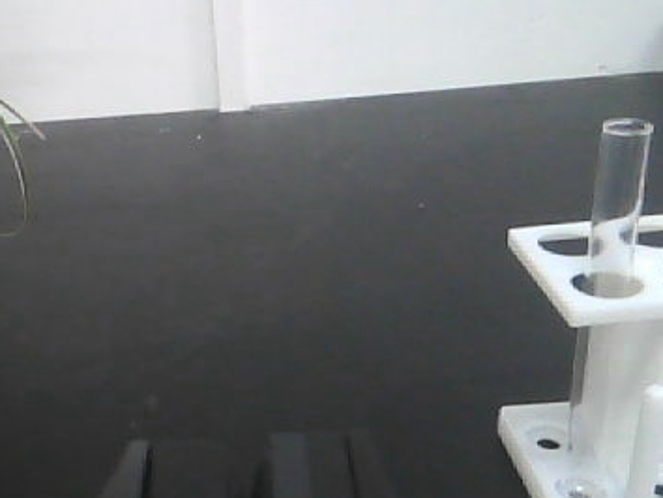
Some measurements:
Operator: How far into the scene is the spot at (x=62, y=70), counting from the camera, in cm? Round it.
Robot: Somewhere near 83 centimeters.
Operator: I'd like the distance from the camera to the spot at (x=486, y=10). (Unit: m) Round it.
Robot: The depth is 0.89 meters.
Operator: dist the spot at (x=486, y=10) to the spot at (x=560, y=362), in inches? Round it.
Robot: About 20 inches.
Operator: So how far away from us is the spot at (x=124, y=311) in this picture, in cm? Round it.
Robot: About 51 centimeters from the camera.
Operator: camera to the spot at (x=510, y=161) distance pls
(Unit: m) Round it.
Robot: Roughly 0.72 meters.
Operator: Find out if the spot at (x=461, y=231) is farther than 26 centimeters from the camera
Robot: Yep
